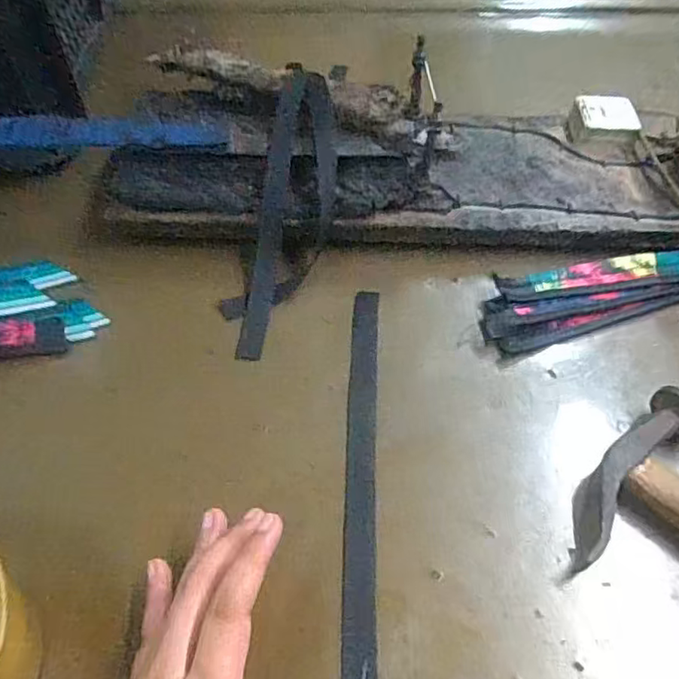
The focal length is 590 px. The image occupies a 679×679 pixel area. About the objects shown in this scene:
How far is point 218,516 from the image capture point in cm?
29.7

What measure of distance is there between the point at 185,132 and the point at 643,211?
0.349 metres

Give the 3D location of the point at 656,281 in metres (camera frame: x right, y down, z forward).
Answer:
(0.230, -0.042, 0.429)

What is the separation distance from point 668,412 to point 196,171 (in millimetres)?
355

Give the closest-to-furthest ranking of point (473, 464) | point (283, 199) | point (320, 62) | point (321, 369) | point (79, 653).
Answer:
1. point (79, 653)
2. point (473, 464)
3. point (321, 369)
4. point (283, 199)
5. point (320, 62)

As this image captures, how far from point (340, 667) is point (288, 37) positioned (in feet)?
1.929

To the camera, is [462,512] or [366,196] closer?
[462,512]

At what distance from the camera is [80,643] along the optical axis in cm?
29.5

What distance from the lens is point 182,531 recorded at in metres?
0.329

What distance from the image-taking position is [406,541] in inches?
12.72

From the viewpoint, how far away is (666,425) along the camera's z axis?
1.125 feet

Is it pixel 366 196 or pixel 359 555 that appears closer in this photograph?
pixel 359 555

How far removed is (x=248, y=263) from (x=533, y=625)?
0.949 ft

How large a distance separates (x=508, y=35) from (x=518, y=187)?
0.324 m

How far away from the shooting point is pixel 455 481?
1.133 ft

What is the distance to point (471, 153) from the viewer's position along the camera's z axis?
482mm

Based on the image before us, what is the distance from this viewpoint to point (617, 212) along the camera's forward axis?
446 mm

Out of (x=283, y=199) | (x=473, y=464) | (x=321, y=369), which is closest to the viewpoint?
(x=473, y=464)

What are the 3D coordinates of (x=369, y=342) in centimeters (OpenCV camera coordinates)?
(2.0, 0.2, 40.4)

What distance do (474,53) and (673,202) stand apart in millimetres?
317

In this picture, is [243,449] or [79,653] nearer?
[79,653]

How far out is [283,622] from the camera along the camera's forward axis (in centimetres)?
29.7

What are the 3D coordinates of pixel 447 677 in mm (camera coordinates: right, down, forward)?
(52, 162, 284)
